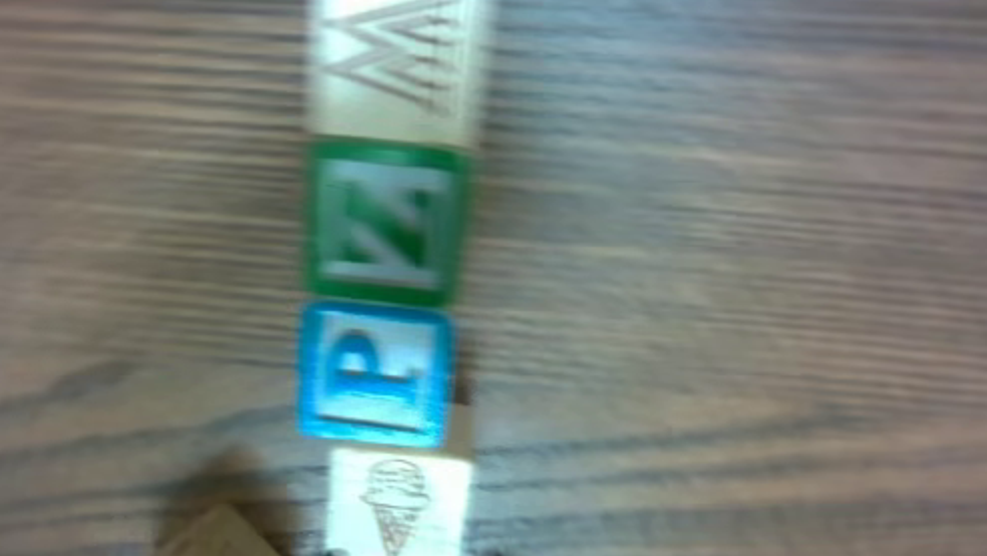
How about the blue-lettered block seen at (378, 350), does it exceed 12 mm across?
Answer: Yes.
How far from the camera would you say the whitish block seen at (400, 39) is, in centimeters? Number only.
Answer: 11.3
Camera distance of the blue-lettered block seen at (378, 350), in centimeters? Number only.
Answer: 13.0
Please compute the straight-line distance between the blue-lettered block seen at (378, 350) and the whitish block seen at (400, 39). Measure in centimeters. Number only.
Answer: 5.7
